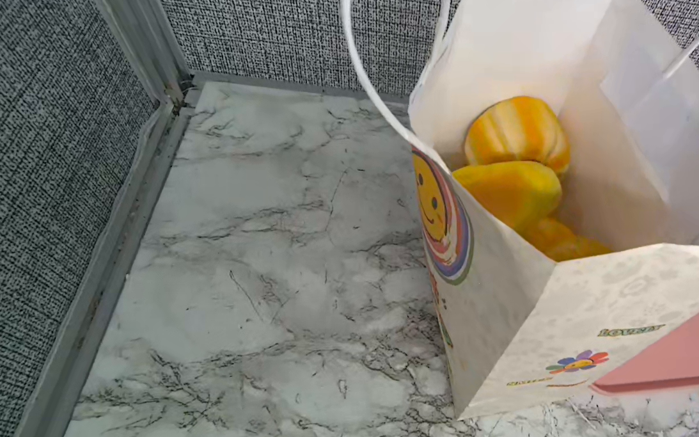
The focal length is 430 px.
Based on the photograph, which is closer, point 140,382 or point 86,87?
point 140,382

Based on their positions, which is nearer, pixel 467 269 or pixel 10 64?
pixel 467 269

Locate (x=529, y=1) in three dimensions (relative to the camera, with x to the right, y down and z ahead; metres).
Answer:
(0.118, -0.134, 0.261)

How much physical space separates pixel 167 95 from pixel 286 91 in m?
0.147

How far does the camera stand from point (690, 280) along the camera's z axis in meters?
0.173

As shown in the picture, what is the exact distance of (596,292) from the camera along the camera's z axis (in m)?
0.178

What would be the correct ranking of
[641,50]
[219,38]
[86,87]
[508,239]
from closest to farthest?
[508,239]
[641,50]
[86,87]
[219,38]

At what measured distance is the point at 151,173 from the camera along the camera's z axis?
561mm

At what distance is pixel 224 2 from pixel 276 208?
233 millimetres

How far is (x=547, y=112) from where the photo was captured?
338mm

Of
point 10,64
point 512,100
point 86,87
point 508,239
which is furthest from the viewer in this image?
point 86,87

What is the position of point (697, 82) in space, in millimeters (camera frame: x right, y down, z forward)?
(212, -79, 218)

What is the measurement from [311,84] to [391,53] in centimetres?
11.5

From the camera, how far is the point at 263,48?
58.2cm

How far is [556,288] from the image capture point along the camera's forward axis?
173 millimetres

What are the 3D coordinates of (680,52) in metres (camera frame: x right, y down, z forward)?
(0.207, -0.099, 0.227)

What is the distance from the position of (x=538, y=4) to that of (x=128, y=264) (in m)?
0.427

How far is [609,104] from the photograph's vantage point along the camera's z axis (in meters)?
0.286

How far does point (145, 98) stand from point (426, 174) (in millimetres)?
469

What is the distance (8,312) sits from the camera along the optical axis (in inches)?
17.84

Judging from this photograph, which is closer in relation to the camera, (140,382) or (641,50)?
(641,50)

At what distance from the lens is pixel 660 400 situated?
36.6 centimetres

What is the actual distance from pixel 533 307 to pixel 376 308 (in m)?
0.259
